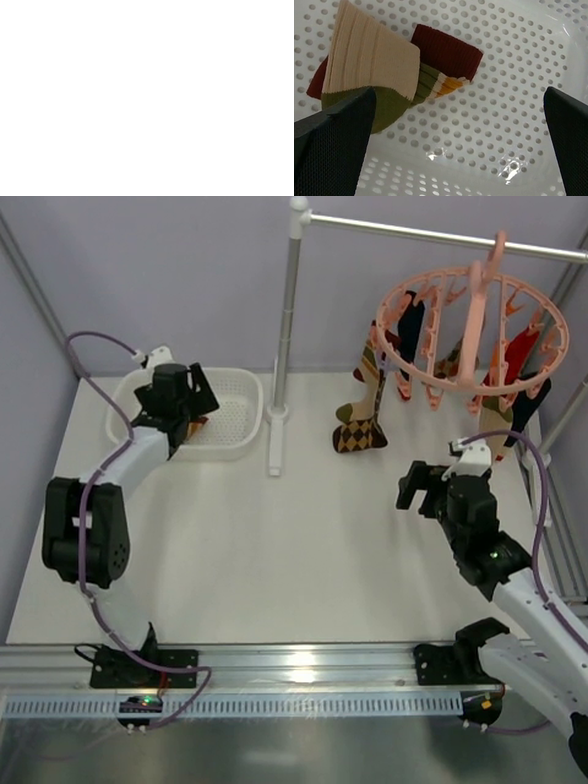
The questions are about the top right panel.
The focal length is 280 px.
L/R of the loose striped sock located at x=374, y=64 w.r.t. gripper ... left
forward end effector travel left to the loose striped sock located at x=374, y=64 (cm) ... 6.7
